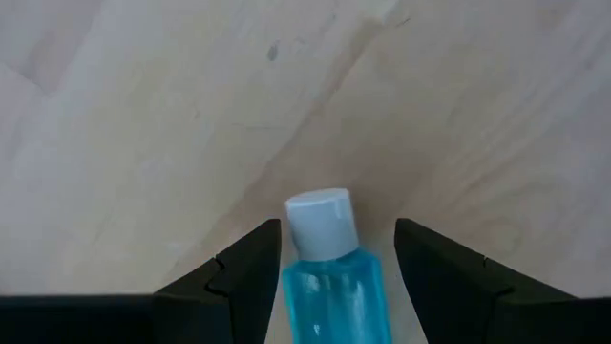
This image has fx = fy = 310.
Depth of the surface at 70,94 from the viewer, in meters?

0.126 meters

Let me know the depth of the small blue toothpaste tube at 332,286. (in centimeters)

10.8 centimeters

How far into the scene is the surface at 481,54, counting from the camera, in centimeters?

10.8 centimeters

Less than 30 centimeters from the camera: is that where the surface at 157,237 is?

yes

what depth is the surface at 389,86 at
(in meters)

0.112 meters

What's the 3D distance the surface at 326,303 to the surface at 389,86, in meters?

0.081 meters

